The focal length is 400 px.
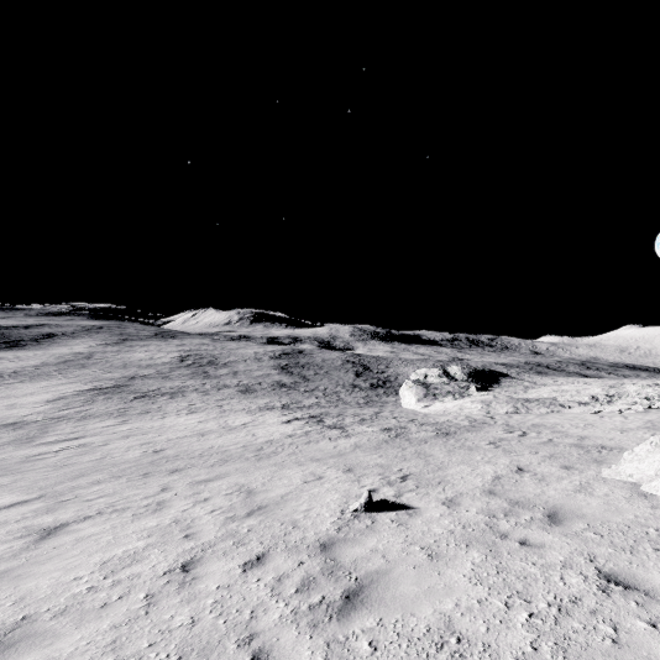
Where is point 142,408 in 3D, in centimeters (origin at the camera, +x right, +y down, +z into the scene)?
(-1786, 773, 3850)

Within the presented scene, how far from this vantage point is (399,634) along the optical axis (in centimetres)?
397

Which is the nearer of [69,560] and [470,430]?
[69,560]

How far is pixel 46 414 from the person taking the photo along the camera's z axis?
3658cm

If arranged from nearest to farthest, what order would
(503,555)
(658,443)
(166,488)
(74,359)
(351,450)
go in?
(503,555)
(658,443)
(166,488)
(351,450)
(74,359)

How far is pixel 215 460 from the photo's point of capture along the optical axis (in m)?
14.9

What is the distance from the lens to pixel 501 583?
4.72 meters

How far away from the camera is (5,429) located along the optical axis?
30200 mm

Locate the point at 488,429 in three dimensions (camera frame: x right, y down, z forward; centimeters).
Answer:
(778, 495, 1883)

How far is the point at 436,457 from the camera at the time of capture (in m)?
12.6

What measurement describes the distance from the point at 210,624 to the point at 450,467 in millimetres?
8170

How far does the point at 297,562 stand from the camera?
5919mm

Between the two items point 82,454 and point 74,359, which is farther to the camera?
point 74,359

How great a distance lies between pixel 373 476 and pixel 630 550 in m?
6.43

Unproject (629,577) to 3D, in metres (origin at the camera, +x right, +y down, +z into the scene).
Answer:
(3.59, 2.99, 4.49)

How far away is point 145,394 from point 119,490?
39676 mm

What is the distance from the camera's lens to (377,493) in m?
9.09

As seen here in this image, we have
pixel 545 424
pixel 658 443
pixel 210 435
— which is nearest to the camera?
pixel 658 443

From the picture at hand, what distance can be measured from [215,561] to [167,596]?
3.33 feet

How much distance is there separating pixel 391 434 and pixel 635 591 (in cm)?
1516

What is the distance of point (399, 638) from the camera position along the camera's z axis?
12.8ft

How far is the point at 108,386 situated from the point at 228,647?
187ft

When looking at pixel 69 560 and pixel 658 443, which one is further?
pixel 658 443
